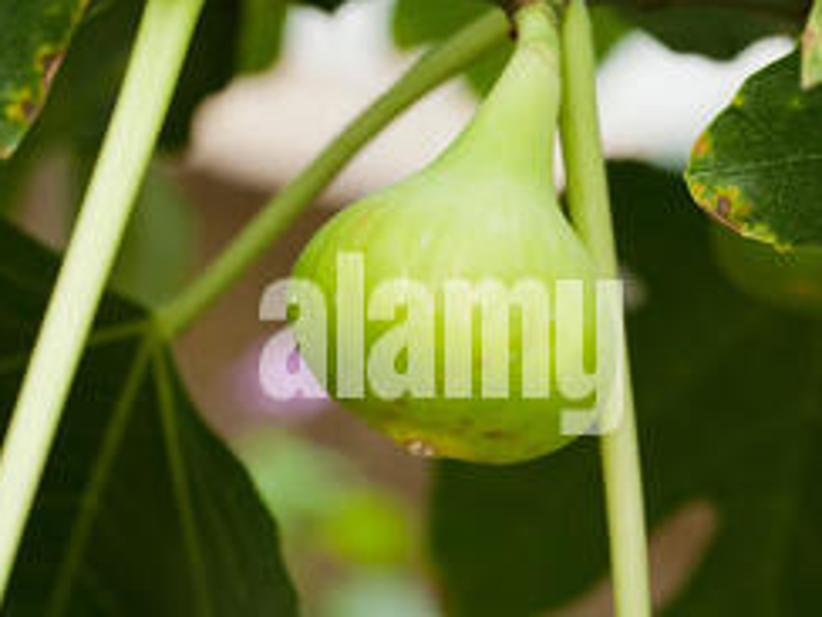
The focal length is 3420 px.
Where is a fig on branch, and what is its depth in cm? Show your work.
Position in the image: (466, 288)
Edge pixels: (429, 453), (533, 8)
Apparent size = √((533 - 429)² + (453 - 8)²) = 457 px
Real size ≈ 5.6 cm
Distance from the camera = focal length × real size / apparent size = 3420 × 5.6 / 457 = 41.9 cm
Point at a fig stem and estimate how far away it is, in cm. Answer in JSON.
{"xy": [611, 443], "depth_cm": 45.2}
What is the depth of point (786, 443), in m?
0.655
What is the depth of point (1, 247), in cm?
53.7
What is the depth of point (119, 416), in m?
0.550
